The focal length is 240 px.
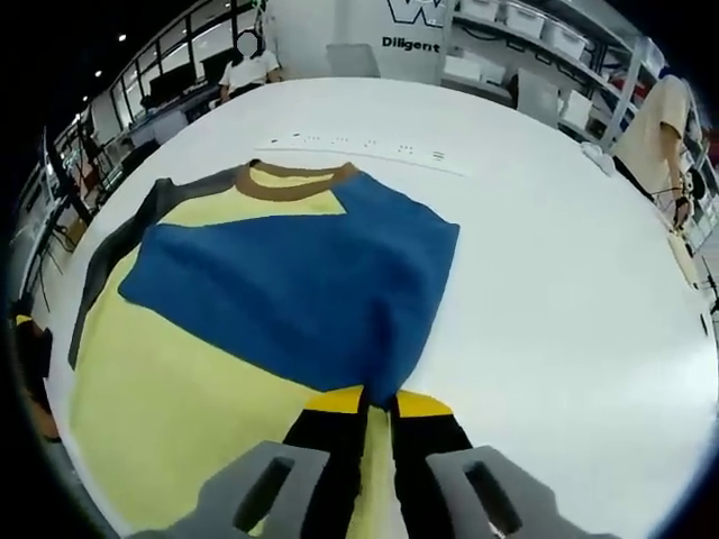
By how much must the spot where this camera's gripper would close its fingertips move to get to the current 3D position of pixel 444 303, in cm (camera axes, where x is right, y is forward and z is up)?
(3.7, 2.5, 4.0)

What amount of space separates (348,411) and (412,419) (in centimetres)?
2.6

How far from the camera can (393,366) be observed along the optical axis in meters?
0.116

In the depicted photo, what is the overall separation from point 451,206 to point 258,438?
23.6 cm

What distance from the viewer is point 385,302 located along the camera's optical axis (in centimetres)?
14.2

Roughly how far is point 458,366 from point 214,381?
0.503 feet

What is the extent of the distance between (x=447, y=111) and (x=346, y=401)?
53.0 centimetres

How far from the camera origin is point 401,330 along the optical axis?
129 mm

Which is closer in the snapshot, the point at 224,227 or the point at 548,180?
the point at 224,227

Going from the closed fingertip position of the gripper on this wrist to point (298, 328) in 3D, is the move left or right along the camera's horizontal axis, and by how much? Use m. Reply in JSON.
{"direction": "left", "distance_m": 0.056}

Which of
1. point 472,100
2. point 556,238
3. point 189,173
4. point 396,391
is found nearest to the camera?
point 396,391

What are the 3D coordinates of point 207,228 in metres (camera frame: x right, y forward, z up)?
(-0.153, 0.178, 0.049)

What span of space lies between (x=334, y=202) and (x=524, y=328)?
0.181m

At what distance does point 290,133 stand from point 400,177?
8.17 inches

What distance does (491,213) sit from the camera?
204 millimetres

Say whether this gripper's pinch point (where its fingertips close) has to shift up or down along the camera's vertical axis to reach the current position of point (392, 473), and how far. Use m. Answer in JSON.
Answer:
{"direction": "down", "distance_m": 0.043}

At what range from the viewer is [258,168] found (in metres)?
0.227

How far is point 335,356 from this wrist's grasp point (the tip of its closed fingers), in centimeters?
3.5

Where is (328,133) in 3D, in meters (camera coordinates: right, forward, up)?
(-0.063, 0.290, 0.214)

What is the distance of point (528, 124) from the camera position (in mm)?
452

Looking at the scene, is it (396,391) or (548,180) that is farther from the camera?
(548,180)

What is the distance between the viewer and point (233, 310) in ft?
0.456

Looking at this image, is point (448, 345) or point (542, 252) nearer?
point (448, 345)

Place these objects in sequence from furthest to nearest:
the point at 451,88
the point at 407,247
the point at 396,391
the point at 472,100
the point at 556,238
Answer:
1. the point at 451,88
2. the point at 472,100
3. the point at 556,238
4. the point at 407,247
5. the point at 396,391

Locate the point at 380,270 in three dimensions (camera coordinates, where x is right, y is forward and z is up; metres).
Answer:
(0.005, 0.156, 0.007)

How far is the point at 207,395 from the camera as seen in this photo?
0.361 ft

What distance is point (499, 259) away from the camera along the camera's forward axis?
17.4 centimetres
